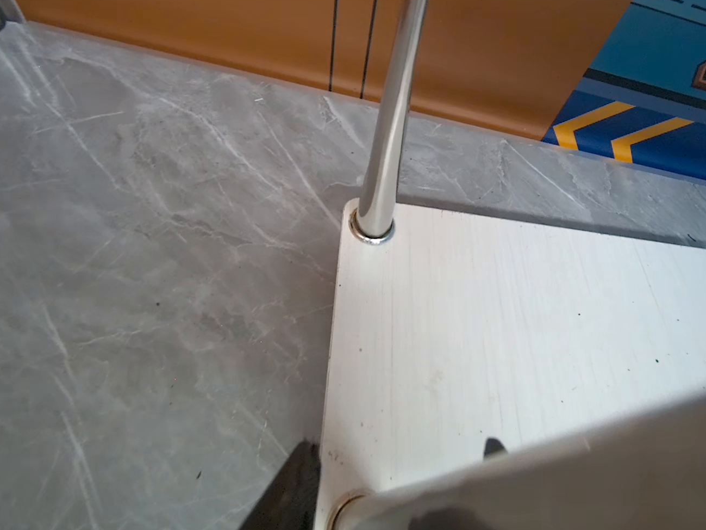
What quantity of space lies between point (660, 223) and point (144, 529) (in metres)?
0.520

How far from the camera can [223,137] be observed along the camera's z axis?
1.167 feet

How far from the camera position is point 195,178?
0.331 m

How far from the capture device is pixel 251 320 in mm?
278

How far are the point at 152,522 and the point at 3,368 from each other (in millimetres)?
128

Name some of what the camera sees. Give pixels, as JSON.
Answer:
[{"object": "chrome leg", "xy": [653, 469]}]

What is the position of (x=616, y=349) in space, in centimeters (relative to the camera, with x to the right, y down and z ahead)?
(17.5, 5.3, 22.3)

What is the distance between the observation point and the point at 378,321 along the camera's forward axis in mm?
221

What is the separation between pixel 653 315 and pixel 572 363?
84 mm

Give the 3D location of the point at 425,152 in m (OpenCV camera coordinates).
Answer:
(0.079, -0.114, 0.381)

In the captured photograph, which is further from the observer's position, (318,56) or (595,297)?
(318,56)

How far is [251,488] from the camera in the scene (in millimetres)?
231

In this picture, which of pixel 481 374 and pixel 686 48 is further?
pixel 686 48

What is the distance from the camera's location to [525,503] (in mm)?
68

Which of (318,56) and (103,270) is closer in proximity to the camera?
(103,270)

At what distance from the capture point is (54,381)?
25.0 centimetres

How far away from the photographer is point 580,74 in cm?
36.9

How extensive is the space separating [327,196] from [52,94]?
0.841 feet
